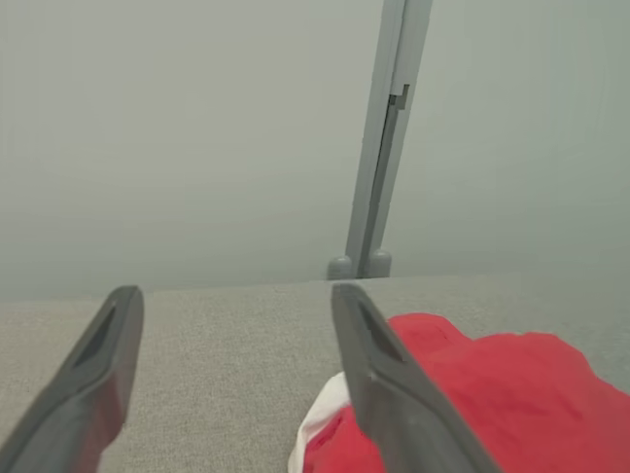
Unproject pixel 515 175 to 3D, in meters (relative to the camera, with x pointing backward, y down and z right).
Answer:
(-0.821, -0.097, 0.320)

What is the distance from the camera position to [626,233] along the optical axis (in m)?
0.94

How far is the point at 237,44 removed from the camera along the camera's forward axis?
60.5 centimetres

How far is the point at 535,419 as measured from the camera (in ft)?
0.74

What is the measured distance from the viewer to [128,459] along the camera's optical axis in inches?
9.65

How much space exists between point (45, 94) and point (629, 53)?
2.719 feet

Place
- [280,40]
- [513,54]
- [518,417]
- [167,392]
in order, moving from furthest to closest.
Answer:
[513,54] > [280,40] > [167,392] > [518,417]

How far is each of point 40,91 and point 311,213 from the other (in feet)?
1.33

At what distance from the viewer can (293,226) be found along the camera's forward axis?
74.2cm

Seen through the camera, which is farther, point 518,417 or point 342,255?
point 342,255

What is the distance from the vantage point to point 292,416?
289mm

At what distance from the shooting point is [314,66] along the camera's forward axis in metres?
0.65

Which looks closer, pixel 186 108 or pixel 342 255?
pixel 186 108

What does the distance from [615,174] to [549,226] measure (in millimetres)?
131

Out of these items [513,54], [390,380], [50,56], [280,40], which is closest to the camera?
[390,380]

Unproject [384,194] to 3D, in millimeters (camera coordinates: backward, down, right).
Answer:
(-775, -66, 107)

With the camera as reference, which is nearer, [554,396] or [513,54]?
[554,396]

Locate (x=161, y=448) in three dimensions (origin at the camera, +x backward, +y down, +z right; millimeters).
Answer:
(-255, 120, -86)

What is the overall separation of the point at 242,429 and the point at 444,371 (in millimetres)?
121

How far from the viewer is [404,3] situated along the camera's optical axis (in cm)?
65.5

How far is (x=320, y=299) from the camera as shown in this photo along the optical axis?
0.43m

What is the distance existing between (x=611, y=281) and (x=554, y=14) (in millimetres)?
401

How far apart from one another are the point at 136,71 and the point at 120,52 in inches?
1.14
